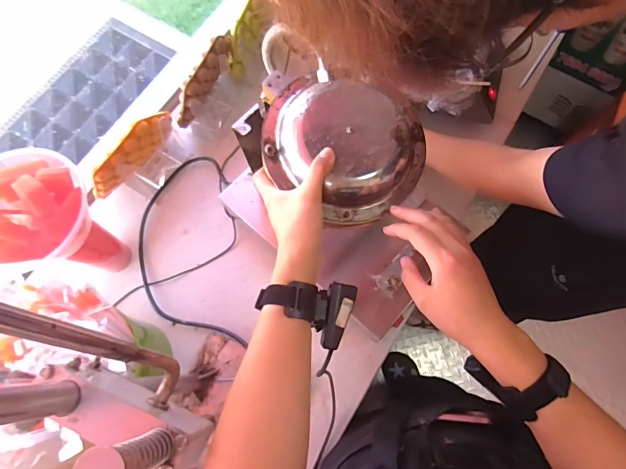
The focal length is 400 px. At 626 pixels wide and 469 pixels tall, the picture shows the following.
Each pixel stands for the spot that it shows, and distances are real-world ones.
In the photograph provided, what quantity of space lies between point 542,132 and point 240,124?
1459mm

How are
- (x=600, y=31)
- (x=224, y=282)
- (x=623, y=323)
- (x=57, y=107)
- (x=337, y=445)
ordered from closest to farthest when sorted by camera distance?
1. (x=337, y=445)
2. (x=224, y=282)
3. (x=600, y=31)
4. (x=623, y=323)
5. (x=57, y=107)

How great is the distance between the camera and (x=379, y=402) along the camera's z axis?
1.327 metres

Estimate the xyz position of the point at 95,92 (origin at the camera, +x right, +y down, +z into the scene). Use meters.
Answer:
(-1.087, -0.713, 2.061)

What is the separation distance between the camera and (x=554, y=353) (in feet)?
4.418

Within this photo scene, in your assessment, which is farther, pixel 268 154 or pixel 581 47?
pixel 581 47

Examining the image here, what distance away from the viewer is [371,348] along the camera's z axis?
2.110 ft

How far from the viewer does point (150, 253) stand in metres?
0.713

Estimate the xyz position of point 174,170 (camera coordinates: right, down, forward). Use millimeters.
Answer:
(-260, -122, 768)

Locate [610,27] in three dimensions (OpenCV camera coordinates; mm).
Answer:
(890, -621, 1136)

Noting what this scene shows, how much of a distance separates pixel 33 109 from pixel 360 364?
2.181 meters

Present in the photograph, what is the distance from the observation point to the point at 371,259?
71.2cm

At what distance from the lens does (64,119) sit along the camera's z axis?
2001 millimetres

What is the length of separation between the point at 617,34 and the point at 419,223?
123.3 centimetres

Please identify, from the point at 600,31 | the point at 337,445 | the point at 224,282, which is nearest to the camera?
the point at 337,445

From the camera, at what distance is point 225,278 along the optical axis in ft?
2.294

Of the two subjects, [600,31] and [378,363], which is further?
[600,31]

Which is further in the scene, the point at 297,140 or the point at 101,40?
the point at 101,40

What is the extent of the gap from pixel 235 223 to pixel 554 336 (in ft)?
4.021

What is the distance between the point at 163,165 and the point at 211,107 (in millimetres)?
135

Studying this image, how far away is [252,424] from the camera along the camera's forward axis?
32.8 cm

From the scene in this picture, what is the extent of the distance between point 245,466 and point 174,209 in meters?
0.524

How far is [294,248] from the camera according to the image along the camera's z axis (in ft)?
1.314
